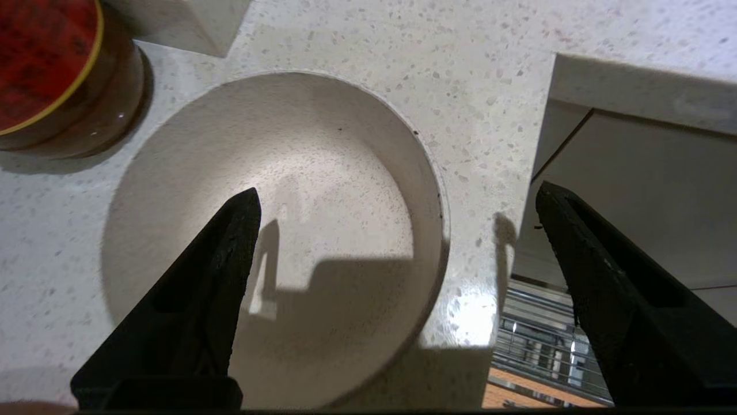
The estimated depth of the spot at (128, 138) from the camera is 21.5 centimetres.
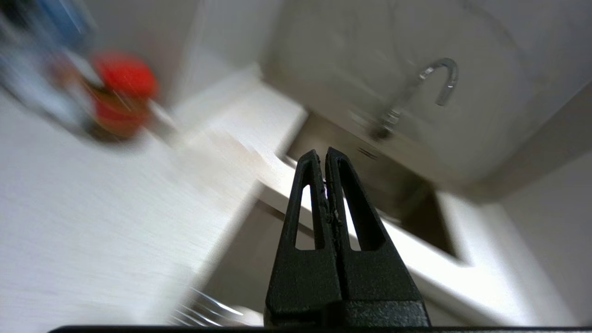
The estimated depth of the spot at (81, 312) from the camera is 29.4 centimetres.
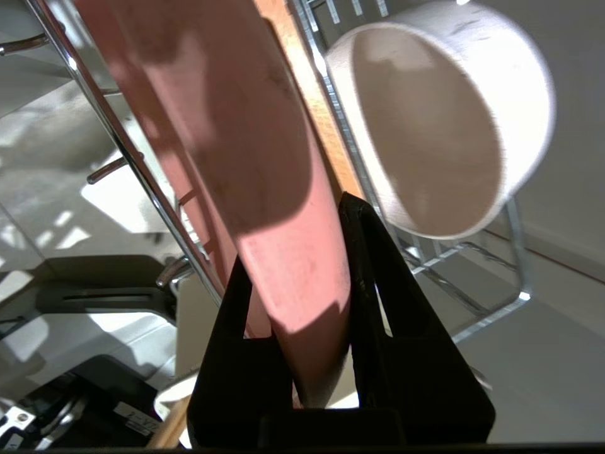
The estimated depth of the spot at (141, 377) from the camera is 59.8 centimetres.
